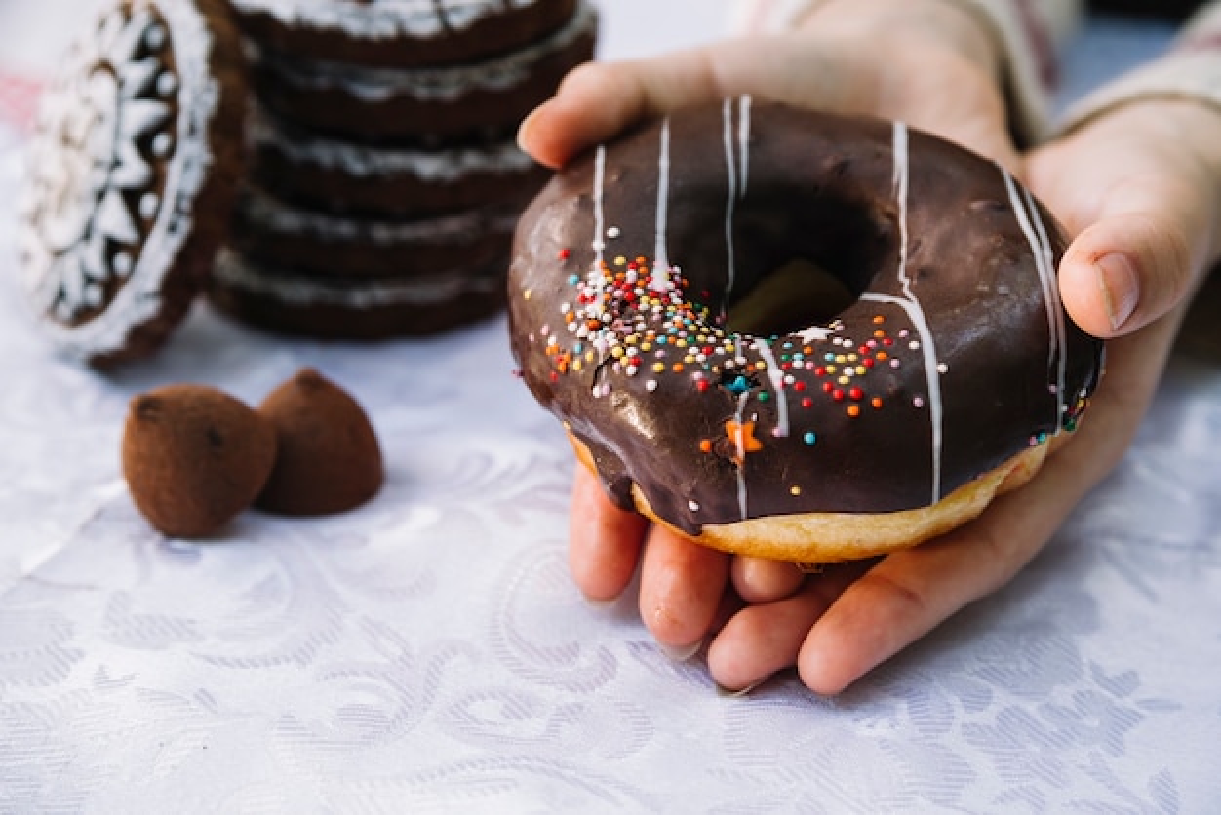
- Estimate the cocoa dusted truffle at x=194, y=457's real width, not how big it looks in the image.
- About 27 millimeters.
- Tell me how wide the chocolate donut at x=779, y=355 is.
- About 94 millimeters.
- How far do you reckon the iced cookie at x=389, y=172 is from the chocolate donut at x=779, y=355?
- About 126 millimeters.
